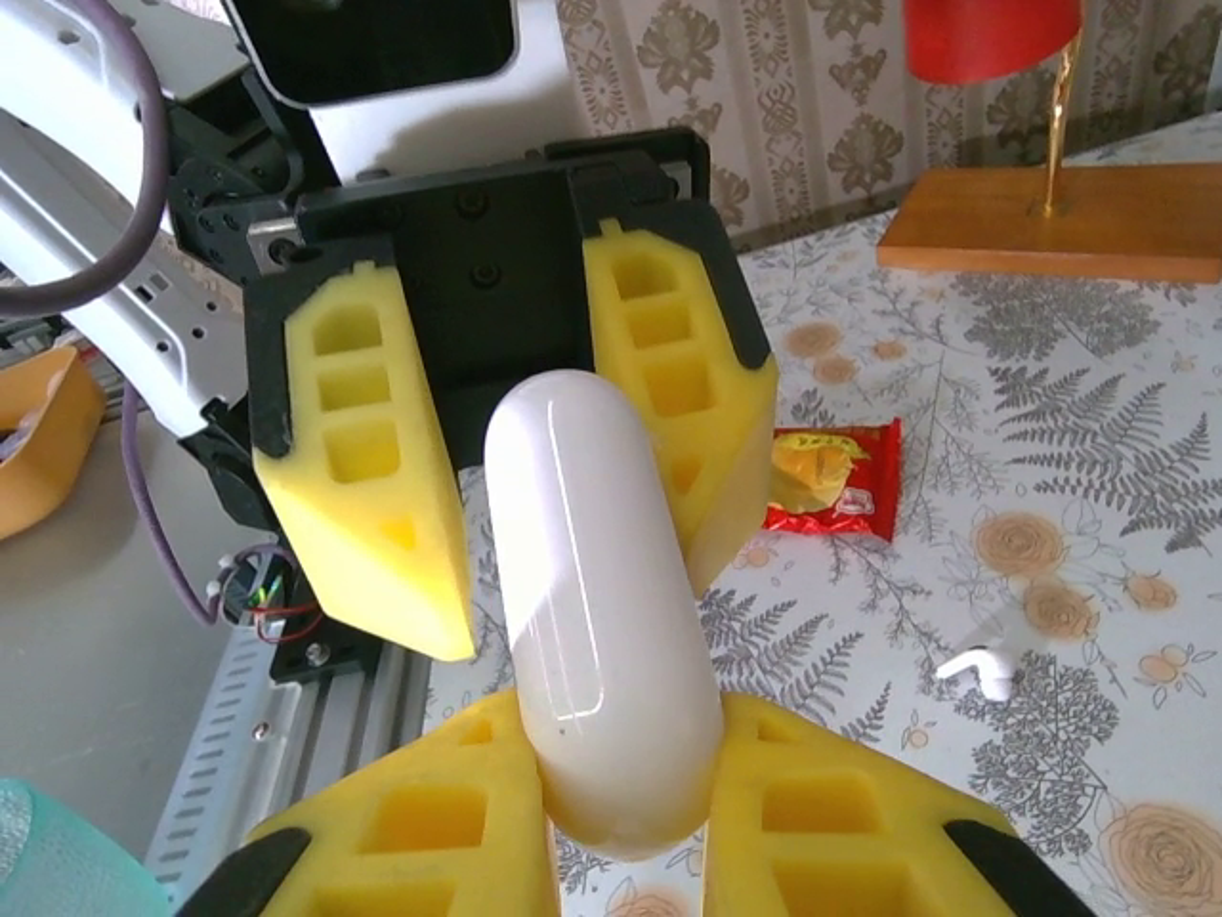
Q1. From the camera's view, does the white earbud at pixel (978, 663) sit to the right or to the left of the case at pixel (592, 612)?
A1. right

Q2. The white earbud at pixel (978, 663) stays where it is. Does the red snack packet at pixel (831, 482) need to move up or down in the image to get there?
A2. down

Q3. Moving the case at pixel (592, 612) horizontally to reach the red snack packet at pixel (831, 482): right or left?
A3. right

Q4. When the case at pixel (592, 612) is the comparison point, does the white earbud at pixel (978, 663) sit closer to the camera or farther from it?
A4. farther

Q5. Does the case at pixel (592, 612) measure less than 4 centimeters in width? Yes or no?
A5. yes

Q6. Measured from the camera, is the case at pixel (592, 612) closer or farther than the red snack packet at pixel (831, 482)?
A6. closer

